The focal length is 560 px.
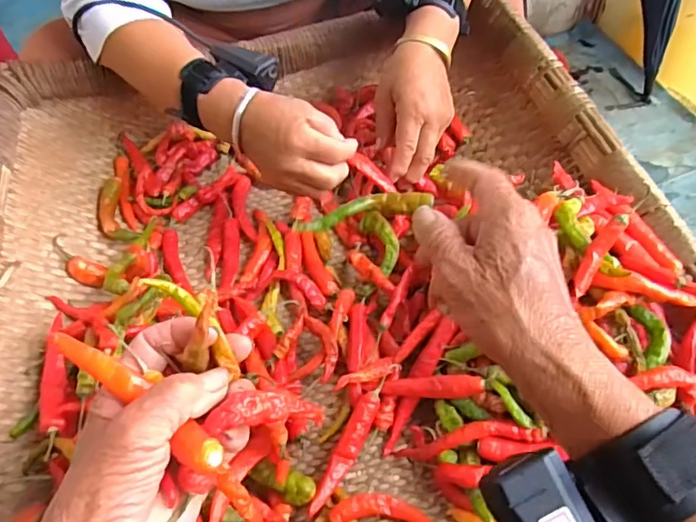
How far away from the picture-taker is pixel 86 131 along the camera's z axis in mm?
646

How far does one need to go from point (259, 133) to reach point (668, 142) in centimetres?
101.5

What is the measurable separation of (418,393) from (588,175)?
0.264m

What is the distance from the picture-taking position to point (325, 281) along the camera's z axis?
1.740ft

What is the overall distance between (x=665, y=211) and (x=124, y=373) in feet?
1.418

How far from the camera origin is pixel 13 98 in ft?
1.889

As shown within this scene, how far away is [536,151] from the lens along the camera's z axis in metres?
0.569

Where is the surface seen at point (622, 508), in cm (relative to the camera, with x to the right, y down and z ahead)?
(11.3, 10.2, 22.9)

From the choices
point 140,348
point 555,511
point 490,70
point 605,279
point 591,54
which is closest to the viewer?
point 555,511

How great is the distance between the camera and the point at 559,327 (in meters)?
0.249

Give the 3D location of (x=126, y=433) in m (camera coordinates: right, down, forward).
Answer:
(-0.097, 0.076, 0.244)

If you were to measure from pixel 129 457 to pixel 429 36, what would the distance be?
457 mm

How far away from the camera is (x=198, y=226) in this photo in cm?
60.6

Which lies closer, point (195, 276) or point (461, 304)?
point (461, 304)

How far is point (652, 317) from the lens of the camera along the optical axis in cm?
39.7

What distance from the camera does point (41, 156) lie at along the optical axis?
1.928 feet

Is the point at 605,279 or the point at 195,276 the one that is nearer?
the point at 605,279

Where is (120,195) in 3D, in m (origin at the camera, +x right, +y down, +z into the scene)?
(-0.251, -0.072, 0.615)

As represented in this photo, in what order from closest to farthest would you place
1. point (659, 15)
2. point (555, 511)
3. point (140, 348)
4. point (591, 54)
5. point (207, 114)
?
point (555, 511), point (140, 348), point (207, 114), point (659, 15), point (591, 54)

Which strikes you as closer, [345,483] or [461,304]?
[461,304]

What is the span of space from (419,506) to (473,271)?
228 mm

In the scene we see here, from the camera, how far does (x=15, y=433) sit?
16.78 inches

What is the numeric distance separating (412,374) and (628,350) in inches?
6.20
